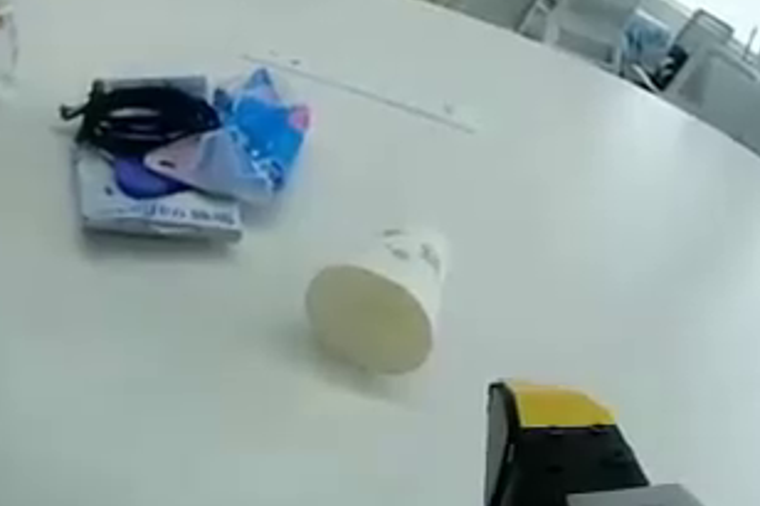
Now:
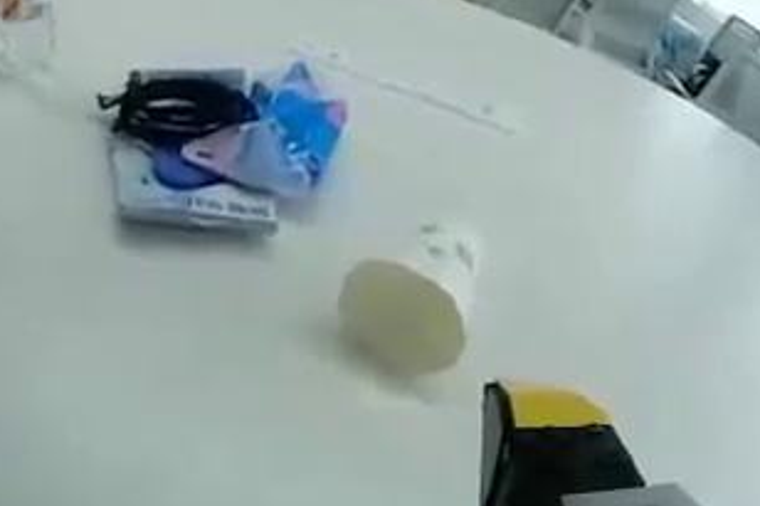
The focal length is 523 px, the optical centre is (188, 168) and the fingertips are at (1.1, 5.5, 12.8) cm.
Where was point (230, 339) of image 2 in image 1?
[196, 347]
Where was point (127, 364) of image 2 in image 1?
[94, 374]
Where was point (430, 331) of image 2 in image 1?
[397, 334]
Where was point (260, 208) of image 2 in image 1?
[224, 215]
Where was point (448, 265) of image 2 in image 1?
[414, 267]
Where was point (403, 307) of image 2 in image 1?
[369, 310]
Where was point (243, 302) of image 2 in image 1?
[208, 310]
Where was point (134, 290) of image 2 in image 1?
[100, 300]
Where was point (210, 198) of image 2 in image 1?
[174, 207]
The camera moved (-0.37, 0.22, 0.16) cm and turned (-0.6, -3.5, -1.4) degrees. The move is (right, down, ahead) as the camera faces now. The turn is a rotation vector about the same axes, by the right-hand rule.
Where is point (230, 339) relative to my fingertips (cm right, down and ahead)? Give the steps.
In image 1: (196, 347)
Lens distortion: small
Corrected for the turn = (196, 347) rotated by (0.6, 3.5, 1.4) degrees = (224, 342)
Shift in x = 224 - 230 = -6 px, too small to triangulate
Depth ~ 27.6 cm
Right of the camera ~ 2.3 cm
Down from the camera ~ 9.4 cm
From the fingertips = (right, down, depth) - fingertips = (2.3, 9.4, 27.6) - (1.1, 5.5, 12.8) = (1.2, 3.9, 14.8) cm
Would closing now pinch that exact spot? no
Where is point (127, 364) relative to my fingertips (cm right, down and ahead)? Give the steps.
In image 1: (94, 374)
Lens distortion: too large to triangulate
Depth ~ 25.7 cm
Right of the camera ~ -3.2 cm
Down from the camera ~ 10.2 cm
From the fingertips = (right, down, depth) - fingertips = (-3.2, 10.2, 25.7) - (1.1, 5.5, 12.8) = (-4.3, 4.7, 12.9) cm
Would closing now pinch that exact spot? no
